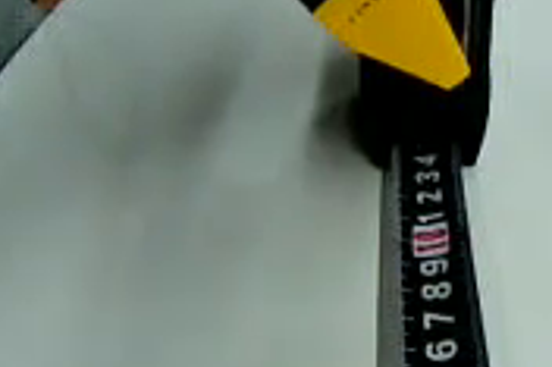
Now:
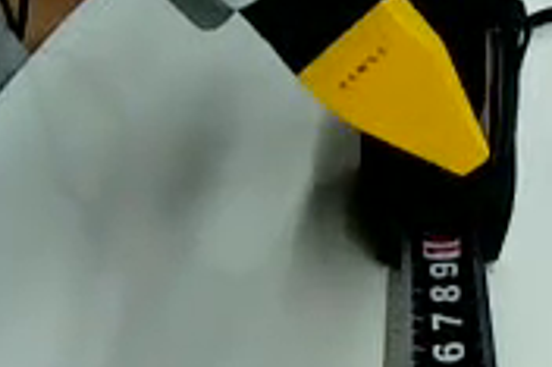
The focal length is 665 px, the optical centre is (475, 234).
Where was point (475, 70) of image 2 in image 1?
[456, 4]
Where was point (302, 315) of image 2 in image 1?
[311, 210]
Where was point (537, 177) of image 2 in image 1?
[516, 97]
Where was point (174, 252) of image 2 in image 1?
[194, 167]
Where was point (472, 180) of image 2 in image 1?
[454, 94]
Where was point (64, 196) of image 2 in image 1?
[90, 129]
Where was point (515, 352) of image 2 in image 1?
[498, 233]
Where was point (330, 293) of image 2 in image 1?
[336, 192]
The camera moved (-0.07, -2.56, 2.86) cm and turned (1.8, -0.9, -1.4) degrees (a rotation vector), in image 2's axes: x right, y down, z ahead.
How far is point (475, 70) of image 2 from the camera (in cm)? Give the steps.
In image 1: (456, 4)
Lens distortion: too large to triangulate
Depth: about 17.1 cm
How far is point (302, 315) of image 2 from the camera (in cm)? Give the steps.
In image 1: (311, 210)
Lens distortion: small
Without the rotation = (311, 210) rotated by (-1.8, 0.9, 1.4) degrees = (323, 227)
Disparity in y = 227 - 315 = -88 px
Pixels from centre = 227 - 234 = -7 px
Depth = (focal length * move down - pixels from centre * move ahead) / disparity = (665 * (-2.56) - (-7) * 2.86) / (-88) = (-1702.4 - (-20.02)) / (-88) = -1682.38 / (-88) = 19.1 cm
